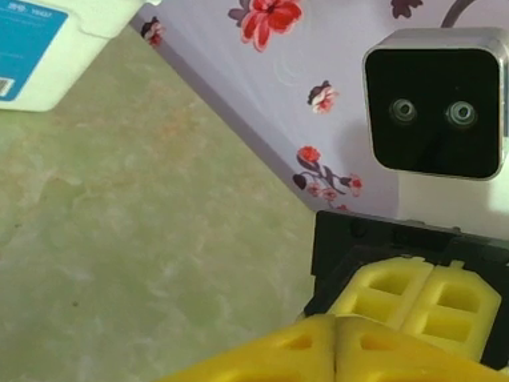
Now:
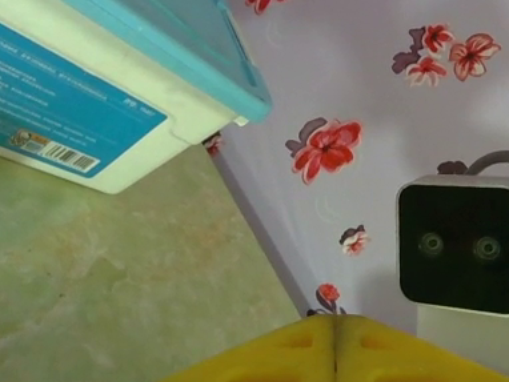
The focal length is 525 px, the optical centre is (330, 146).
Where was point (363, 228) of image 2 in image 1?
[328, 83]
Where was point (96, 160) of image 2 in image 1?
[9, 80]
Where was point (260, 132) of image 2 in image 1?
[196, 7]
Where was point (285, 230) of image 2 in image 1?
[251, 104]
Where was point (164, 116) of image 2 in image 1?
[64, 14]
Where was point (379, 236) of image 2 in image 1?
[346, 89]
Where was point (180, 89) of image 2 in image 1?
out of view
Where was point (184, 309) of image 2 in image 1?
[158, 206]
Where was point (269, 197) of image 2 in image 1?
[227, 74]
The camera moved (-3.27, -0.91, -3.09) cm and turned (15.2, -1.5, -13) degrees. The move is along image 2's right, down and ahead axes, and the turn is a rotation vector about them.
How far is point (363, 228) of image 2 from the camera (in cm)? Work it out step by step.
Same point in image 1: (328, 83)
Lens distortion: small
Without the rotation = (328, 83) rotated by (-15.2, 1.5, 13) degrees = (340, 225)
Shift in x = 340 - 363 = -23 px
Pixels from centre = 340 - 330 = 10 px
Depth = (focal length * move right - pixels from centre * move ahead) / shift = (525 * (-3.27) - 10 * (-3.09)) / (-23) = (-1716.75 - (-30.9)) / (-23) = -1685.85 / (-23) = 73.3 cm
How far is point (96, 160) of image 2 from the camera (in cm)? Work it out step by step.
Same point in image 1: (9, 80)
Lens distortion: small
Without the rotation = (9, 80) rotated by (-15.2, 1.5, 13) degrees = (39, 152)
Shift in x = 39 - 96 = -57 px
Pixels from centre = 39 - 330 = -291 px
Depth = (focal length * move right - pixels from centre * move ahead) / shift = (525 * (-3.27) - (-291) * (-3.09)) / (-57) = (-1716.75 - 899.19) / (-57) = -2615.94 / (-57) = 45.9 cm
